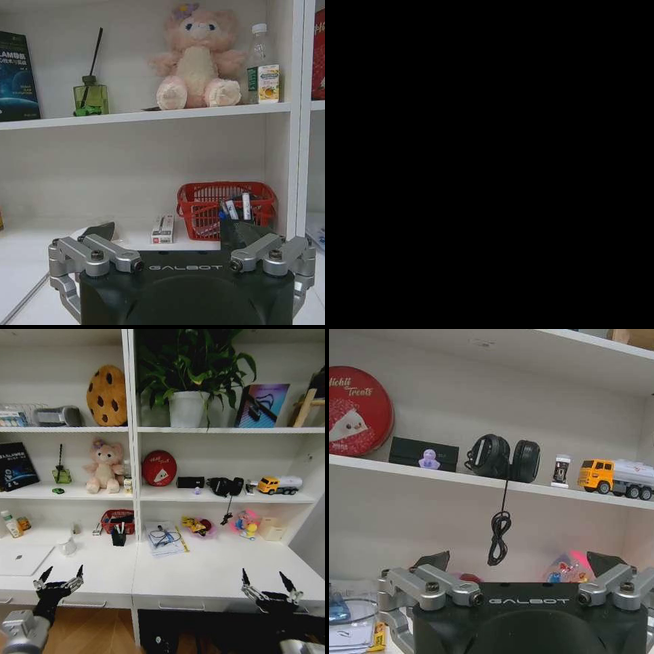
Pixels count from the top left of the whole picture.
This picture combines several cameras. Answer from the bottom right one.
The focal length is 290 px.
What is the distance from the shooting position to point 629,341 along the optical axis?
758mm

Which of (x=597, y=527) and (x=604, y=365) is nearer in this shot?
(x=604, y=365)

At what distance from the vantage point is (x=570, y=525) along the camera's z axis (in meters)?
0.897

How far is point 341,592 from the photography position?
686mm

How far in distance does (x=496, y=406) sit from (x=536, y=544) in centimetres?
43.2

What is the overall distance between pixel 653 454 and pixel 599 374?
285mm

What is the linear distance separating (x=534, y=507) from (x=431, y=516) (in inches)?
11.96

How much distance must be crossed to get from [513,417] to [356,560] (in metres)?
0.603

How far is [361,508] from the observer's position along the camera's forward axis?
2.683 feet

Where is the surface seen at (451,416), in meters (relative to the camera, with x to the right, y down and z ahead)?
(-0.113, -0.214, 0.831)

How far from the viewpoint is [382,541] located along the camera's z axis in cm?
83.0

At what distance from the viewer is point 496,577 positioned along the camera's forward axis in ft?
2.856

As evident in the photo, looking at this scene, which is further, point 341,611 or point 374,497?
point 374,497

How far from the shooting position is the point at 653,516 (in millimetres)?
801

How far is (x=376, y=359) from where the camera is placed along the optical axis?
2.602 feet

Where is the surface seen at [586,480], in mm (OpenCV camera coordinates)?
(241, -27, 727)

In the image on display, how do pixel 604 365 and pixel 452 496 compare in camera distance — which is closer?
pixel 604 365
